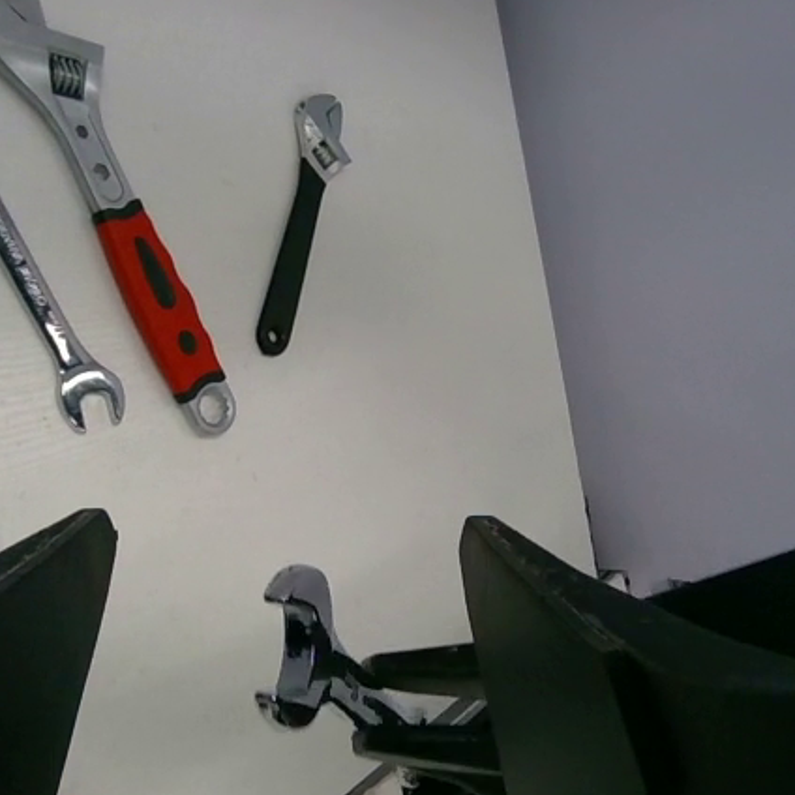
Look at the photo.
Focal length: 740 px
Question: Exchanging the small black adjustable wrench at pixel (295,227) with the combination wrench at pixel (6,239), does the small black adjustable wrench at pixel (295,227) travel toward the image's left or right side?
Answer: Left.

Question: Suppose a caption reads 'the small black adjustable wrench at pixel (295,227) appears on the right side of the red-handled adjustable wrench at pixel (143,284)'. Is the caption correct?
Answer: Yes.

Question: If the red-handled adjustable wrench at pixel (143,284) is tapped gently on its right side as the camera sees it, so it shifts a bit, are the combination wrench at pixel (6,239) and the red-handled adjustable wrench at pixel (143,284) further apart or closer together afterwards?
Answer: Closer together.

